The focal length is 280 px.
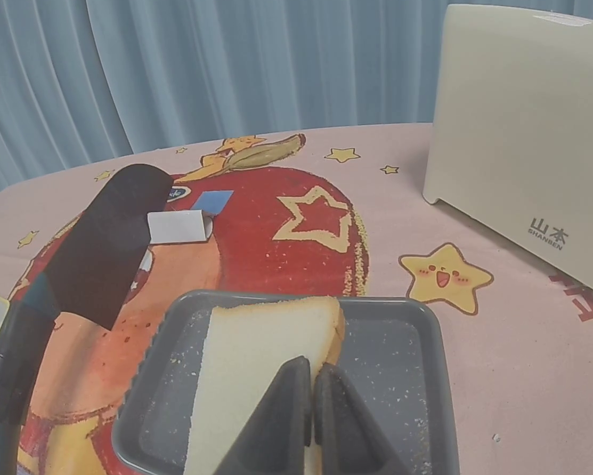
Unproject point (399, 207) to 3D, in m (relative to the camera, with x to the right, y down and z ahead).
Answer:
(0.090, -0.026, 0.232)

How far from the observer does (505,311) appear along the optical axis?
0.457 feet

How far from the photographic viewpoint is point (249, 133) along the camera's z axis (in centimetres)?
92.7

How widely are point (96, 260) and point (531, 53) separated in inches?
11.71

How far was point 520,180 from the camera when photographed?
144 mm

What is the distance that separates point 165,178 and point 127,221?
72 millimetres

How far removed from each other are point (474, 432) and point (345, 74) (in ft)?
2.91

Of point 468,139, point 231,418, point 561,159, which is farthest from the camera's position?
point 468,139

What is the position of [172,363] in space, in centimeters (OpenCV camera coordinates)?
(-6.9, 7.0, 14.3)

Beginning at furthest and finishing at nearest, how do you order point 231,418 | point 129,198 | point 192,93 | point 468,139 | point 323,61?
1. point 192,93
2. point 323,61
3. point 129,198
4. point 468,139
5. point 231,418

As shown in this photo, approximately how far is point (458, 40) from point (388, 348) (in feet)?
0.63

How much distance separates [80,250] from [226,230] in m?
0.12

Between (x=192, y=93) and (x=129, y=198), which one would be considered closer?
(x=129, y=198)

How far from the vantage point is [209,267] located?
20.8 cm

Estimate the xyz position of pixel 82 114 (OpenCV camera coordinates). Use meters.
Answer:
(-0.853, -0.471, 0.886)

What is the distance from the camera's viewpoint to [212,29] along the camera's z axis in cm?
70.0

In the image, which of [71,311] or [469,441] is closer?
[469,441]

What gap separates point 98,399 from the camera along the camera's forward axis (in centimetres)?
13.4

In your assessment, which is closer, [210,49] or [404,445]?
[404,445]

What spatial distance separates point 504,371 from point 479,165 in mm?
135

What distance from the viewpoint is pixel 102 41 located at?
26.89 inches

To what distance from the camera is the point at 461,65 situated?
0.474 ft

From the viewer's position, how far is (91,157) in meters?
1.01
